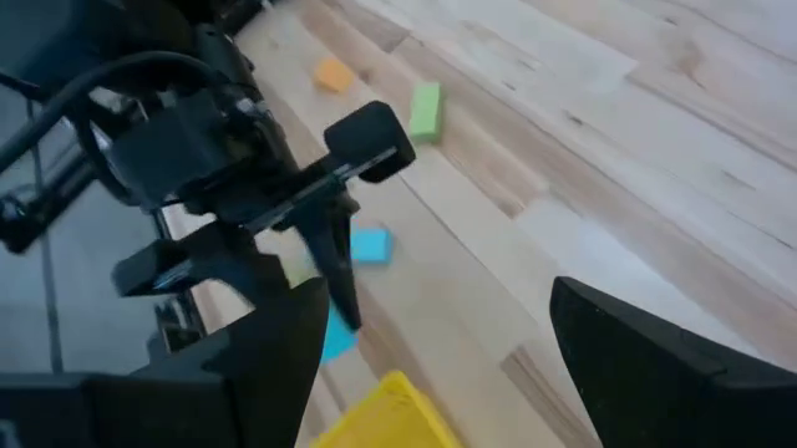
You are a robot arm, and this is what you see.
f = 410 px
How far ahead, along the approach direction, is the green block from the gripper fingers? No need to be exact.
~351 millimeters.
